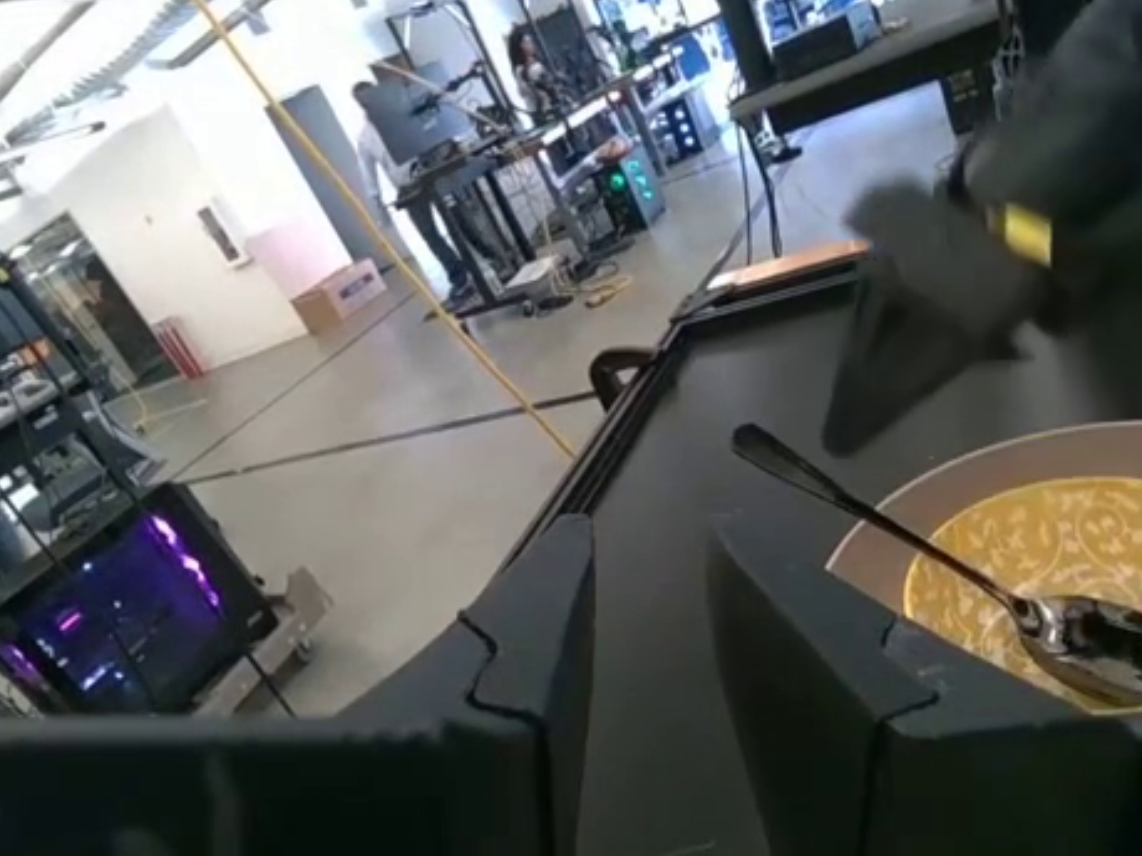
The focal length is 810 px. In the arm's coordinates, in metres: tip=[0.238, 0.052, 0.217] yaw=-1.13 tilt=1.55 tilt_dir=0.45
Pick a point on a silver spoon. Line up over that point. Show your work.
Silver spoon: pixel (949, 566)
Where the gripper would land: below the picture
Error right in the picture ≈ 0.077 m
Error up in the picture ≈ 0.182 m
Picture right, in the arm's axes = (cos(yaw), sin(yaw)) = (cos(-1.13), sin(-1.13)) = (0.427, -0.904)
Picture up, in the arm's axes = (-sin(yaw), cos(yaw)) = (0.904, 0.427)
Move = error right × picture right + error up × picture up = 0.077 × (0.427, -0.904) + 0.182 × (0.904, 0.427) = (0.197, 0.008) m
New position = tip + move = (0.238, 0.052) + (0.197, 0.008) = (0.435, 0.060) m
Length of the move = √(0.197² + 0.008²) = 0.197 m
Lined up to begin with (within 0.02 m)? 0.197 ≥ 0.02, so no
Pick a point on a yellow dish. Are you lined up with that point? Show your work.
Yellow dish: pixel (1135, 547)
Where the gripper would land: below the picture
Error right in the picture ≈ 0.144 m
Error up in the picture ≈ 0.177 m
Picture right, in the arm's axes = (cos(yaw), sin(yaw)) = (cos(-1.13), sin(-1.13)) = (0.427, -0.904)
Picture up, in the arm's axes = (-sin(yaw), cos(yaw)) = (0.904, 0.427)
Move = error right × picture right + error up × picture up = 0.144 × (0.427, -0.904) + 0.177 × (0.904, 0.427) = (0.221, -0.055) m
New position = tip + move = (0.238, 0.052) + (0.221, -0.055) = (0.459, -0.003) m
Length of the move = √(0.221² + (-0.055)²) = 0.228 m
Lined up (within 0.02 m)? 0.228 ≥ 0.02, so no
